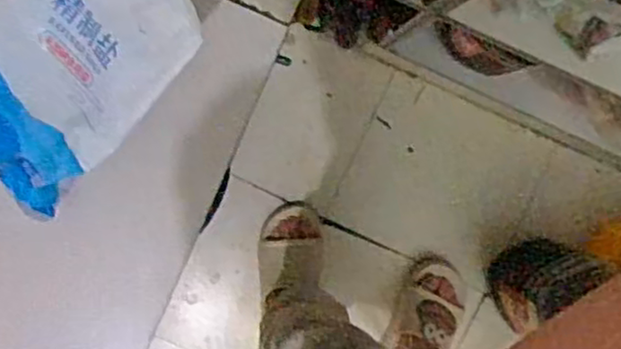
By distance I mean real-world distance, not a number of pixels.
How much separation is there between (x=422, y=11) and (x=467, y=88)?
1.389 feet

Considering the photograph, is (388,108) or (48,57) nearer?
(48,57)

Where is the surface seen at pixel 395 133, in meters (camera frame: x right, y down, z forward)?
(0.141, -0.069, 1.169)

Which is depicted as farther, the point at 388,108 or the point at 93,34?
the point at 388,108

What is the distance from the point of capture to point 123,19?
1.167 ft

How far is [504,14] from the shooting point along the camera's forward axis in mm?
768

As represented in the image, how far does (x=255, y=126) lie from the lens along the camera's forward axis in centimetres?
111.0

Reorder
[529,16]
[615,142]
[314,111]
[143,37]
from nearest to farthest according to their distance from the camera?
1. [143,37]
2. [529,16]
3. [615,142]
4. [314,111]

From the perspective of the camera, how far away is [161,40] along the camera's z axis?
1.144 feet

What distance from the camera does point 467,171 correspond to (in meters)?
1.19

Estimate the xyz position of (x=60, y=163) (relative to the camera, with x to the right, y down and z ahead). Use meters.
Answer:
(-0.143, -0.006, 0.385)

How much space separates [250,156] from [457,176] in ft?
1.15

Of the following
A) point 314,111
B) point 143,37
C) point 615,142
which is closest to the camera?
point 143,37

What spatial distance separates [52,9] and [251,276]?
0.84 meters

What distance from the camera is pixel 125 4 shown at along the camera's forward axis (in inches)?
13.93

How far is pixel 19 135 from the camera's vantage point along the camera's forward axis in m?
0.37

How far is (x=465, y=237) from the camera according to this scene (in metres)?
1.20

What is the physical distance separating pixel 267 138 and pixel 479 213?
1.252 ft

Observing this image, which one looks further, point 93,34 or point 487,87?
point 487,87

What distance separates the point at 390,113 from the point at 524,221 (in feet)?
0.95

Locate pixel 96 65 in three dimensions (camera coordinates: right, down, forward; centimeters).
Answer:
(-11.6, -5.9, 36.4)

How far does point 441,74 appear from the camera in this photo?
3.789 feet

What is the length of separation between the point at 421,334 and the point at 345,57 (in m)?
0.46
